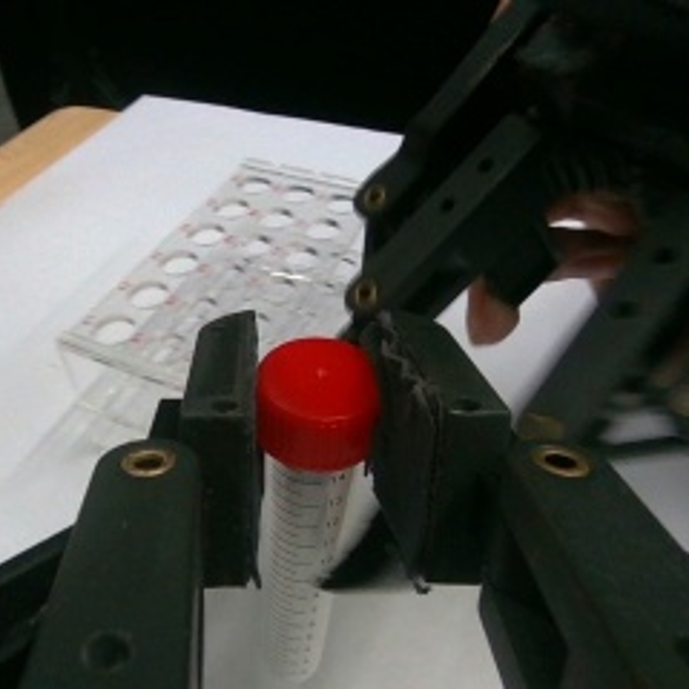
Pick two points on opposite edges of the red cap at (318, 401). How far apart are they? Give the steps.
Real size ≈ 1.8 cm
Opposite edges: (318, 340), (318, 469)
Size in pixels = 469 − 340 = 129 px
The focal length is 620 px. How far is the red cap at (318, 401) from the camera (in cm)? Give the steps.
Depth = focal length × real size / size in pixels = 620 × 1.8 / 129 = 8.7 cm
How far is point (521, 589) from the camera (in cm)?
6.9
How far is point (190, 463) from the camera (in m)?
0.070
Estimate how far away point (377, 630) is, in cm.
22.6
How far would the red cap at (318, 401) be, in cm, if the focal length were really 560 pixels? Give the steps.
Depth = focal length × real size / size in pixels = 560 × 1.8 / 129 = 7.8 cm
